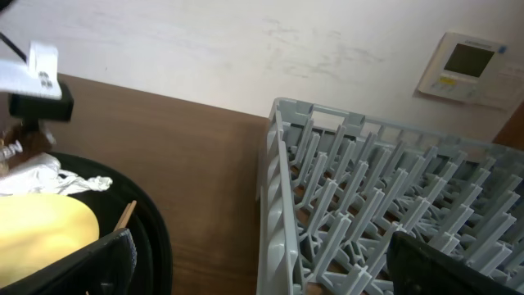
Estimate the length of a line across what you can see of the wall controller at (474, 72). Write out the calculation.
Actual size ≈ 13.0 cm
Edge pixels: (468, 103), (482, 40)
Size in pixels = √((482 - 468)² + (103 - 40)²) = 65 px
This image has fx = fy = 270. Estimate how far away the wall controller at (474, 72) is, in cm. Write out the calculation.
Distance = focal length × actual size / size in pixels = 270 × 13.0 / 65 = 54.0 cm
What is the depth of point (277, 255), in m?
0.196
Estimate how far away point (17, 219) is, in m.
0.231
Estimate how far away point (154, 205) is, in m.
0.298
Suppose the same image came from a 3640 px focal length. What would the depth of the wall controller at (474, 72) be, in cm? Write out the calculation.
Distance = focal length × actual size / size in pixels = 3640 × 13.0 / 65 = 728.0 cm
